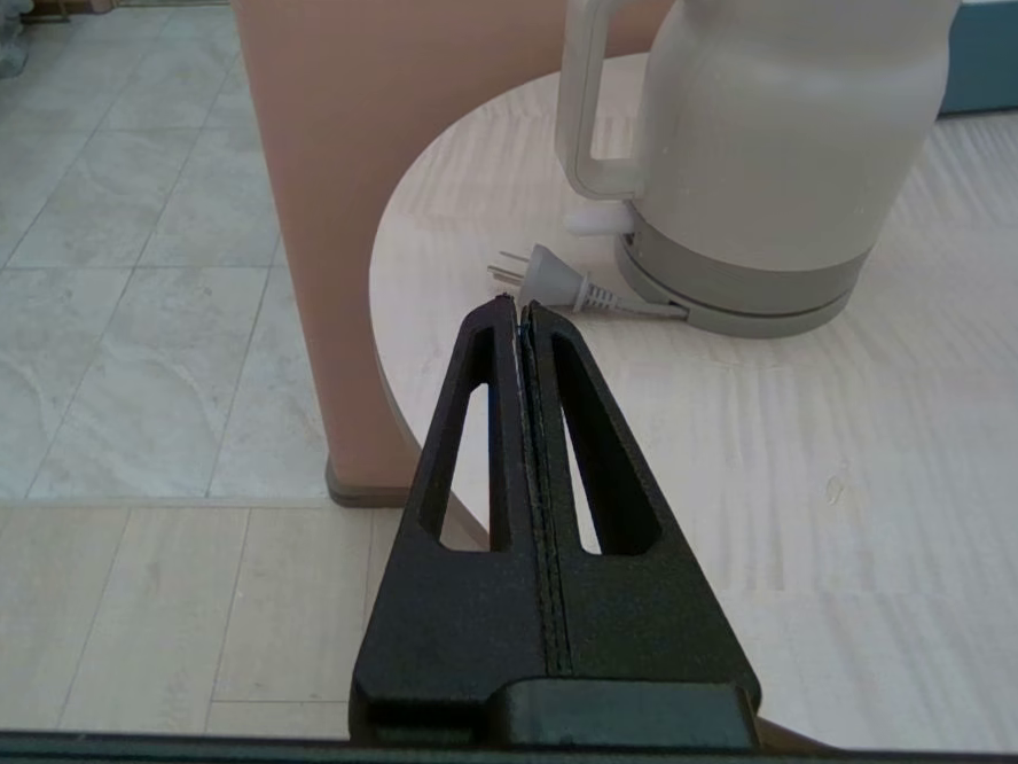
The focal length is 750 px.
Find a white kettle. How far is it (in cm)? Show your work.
Position in the image: (799, 56)
Endpoints: (556, 137), (924, 137)
Apparent span = 924 - 556 = 368 px
Actual span ≈ 17.4 cm
Depth = focal length * actual span / apparent span = 750 * 17.4 / 368 = 35.5 cm
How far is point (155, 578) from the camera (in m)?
1.137
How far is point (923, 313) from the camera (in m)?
0.436
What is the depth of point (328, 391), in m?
1.051
